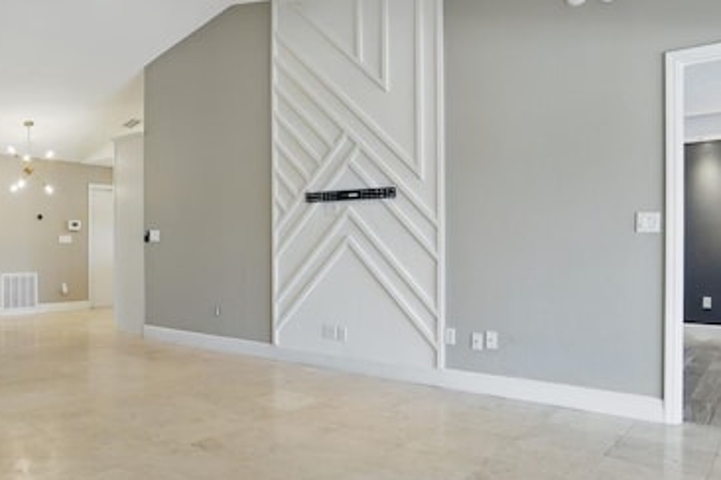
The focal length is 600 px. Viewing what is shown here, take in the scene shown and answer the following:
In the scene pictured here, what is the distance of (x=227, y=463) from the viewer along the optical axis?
303cm

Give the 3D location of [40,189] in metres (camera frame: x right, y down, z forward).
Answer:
(-5.33, -0.84, 9.36)

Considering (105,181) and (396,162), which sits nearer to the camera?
(396,162)

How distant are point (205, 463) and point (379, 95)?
3.40 m

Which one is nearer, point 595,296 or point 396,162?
point 595,296

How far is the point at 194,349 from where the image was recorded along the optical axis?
20.5 ft

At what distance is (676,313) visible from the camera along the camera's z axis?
408 centimetres

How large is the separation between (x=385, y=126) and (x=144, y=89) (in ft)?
11.6

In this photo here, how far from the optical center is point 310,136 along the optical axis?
18.4 ft

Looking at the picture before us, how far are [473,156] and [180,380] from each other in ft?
9.77

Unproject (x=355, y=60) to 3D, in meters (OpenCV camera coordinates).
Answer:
(-0.06, -1.59, 5.33)

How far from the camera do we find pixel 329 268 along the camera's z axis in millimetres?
5458

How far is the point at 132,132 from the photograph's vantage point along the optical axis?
816 centimetres

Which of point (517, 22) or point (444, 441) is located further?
point (517, 22)

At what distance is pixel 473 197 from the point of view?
15.6ft

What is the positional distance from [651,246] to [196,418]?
3176 millimetres

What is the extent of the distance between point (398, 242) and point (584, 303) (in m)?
1.48

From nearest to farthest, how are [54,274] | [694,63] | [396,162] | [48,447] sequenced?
[48,447]
[694,63]
[396,162]
[54,274]

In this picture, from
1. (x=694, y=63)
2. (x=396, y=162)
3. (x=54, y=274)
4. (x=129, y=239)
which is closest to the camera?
(x=694, y=63)

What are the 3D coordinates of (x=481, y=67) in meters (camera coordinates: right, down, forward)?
(0.90, -1.32, 4.75)

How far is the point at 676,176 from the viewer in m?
4.08

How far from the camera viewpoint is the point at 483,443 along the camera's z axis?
11.6ft

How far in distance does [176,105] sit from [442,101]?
330 cm
